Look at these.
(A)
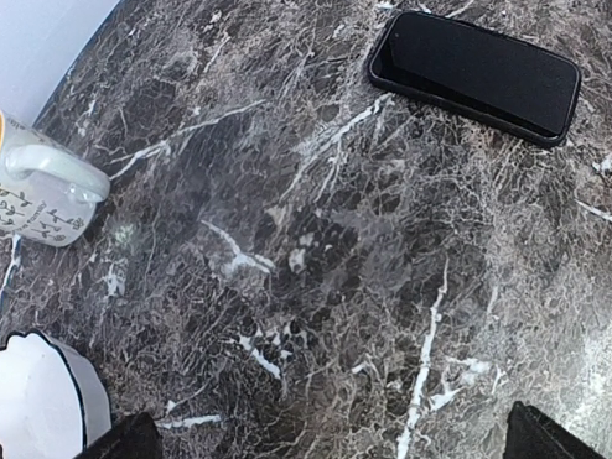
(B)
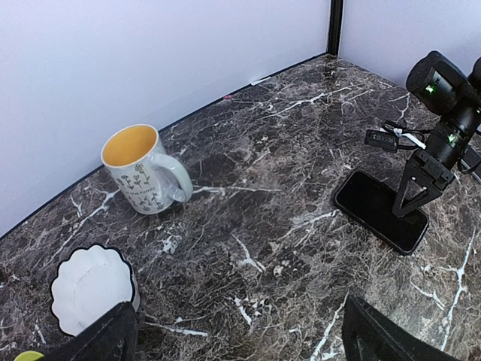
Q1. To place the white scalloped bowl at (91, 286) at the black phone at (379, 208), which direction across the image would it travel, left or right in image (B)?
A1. Right.

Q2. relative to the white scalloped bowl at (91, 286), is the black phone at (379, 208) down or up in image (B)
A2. Up.

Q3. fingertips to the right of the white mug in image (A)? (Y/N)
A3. Y.

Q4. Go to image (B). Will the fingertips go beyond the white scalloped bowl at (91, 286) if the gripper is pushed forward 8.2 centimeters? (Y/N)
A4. N.

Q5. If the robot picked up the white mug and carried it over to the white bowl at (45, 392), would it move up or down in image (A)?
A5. Down.

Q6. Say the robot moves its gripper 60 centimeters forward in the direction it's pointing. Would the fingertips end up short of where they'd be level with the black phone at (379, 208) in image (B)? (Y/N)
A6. N.

